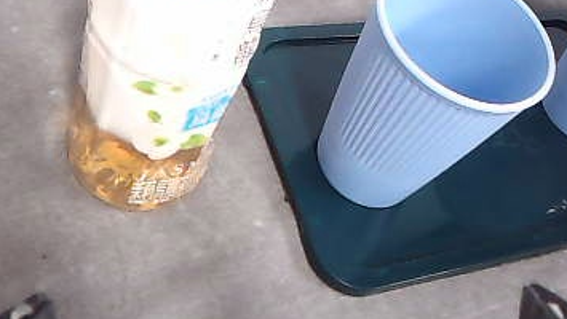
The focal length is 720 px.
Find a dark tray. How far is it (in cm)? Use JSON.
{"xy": [531, 192], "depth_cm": 41.0}
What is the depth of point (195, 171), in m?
0.33
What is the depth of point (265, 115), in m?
0.38
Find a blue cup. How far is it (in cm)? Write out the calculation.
Location: (454, 56)
Edge pixels: (371, 16), (471, 151)
Span in the image = sqrt((471 - 371)^2 + (151 - 16)^2) = 168 px
Physical span ≈ 7.4 cm
Depth = focal length * physical span / span in the image = 720 * 7.4 / 168 = 31.7 cm
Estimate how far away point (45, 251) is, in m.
0.31
